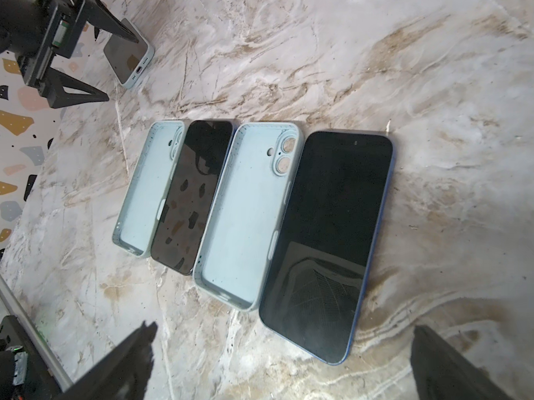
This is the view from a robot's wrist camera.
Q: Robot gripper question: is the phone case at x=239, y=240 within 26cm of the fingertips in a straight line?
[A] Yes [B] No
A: A
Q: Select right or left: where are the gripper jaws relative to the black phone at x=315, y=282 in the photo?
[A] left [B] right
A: A
